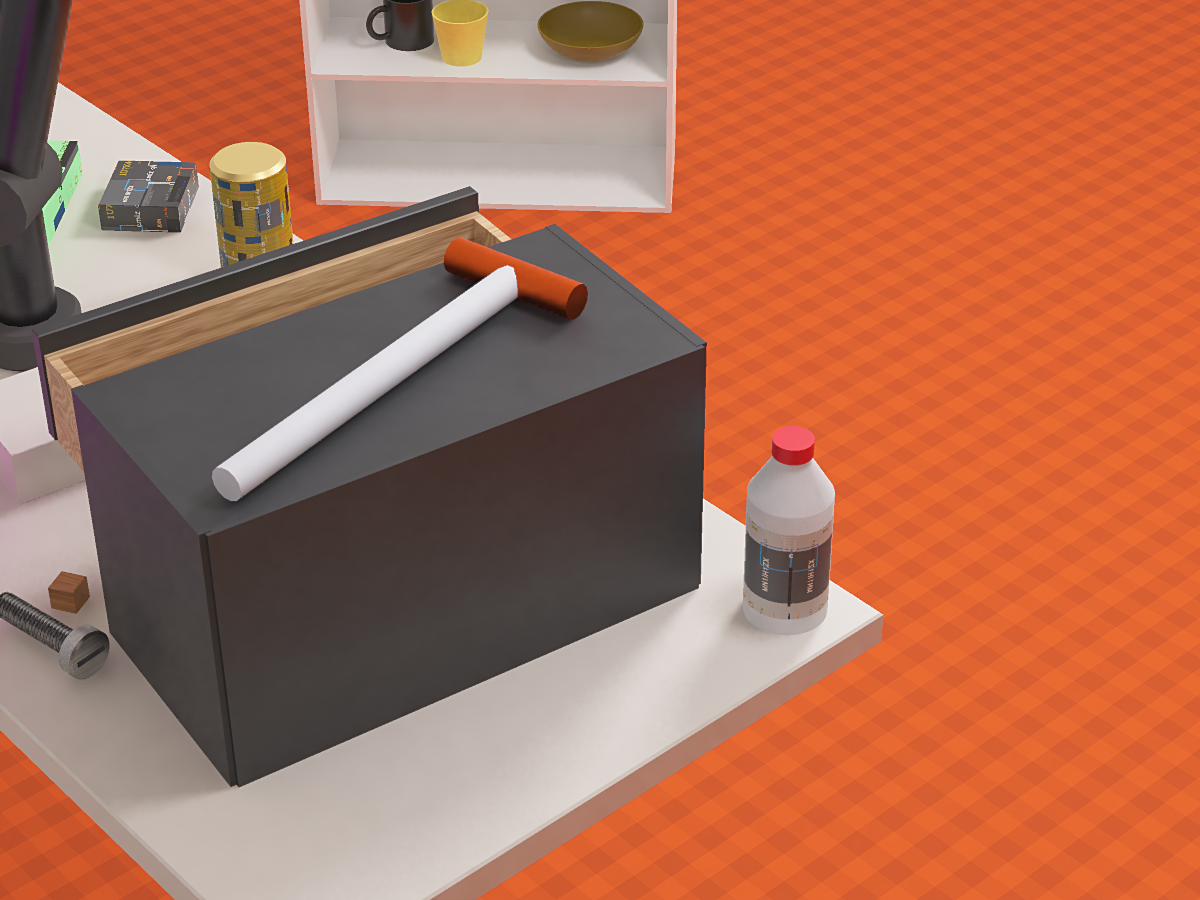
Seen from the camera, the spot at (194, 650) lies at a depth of 1.6 m.
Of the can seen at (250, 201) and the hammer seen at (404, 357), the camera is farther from the can.
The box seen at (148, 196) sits 2.3 m from the camera.
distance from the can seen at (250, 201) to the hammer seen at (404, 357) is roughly 0.5 m
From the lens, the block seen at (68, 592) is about 1.8 m away.
